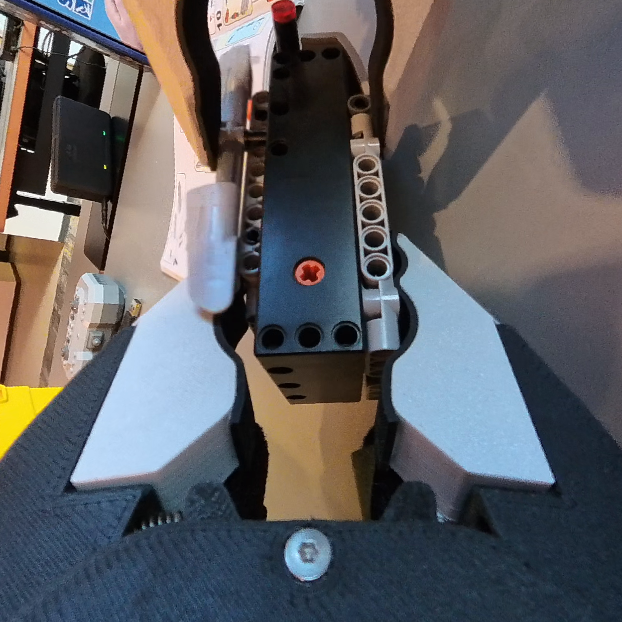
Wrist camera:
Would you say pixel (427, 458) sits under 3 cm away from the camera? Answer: no
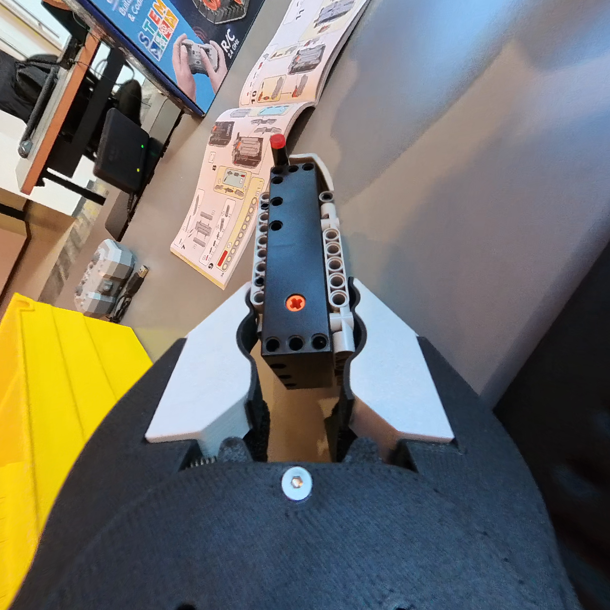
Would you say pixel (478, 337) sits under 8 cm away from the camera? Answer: no
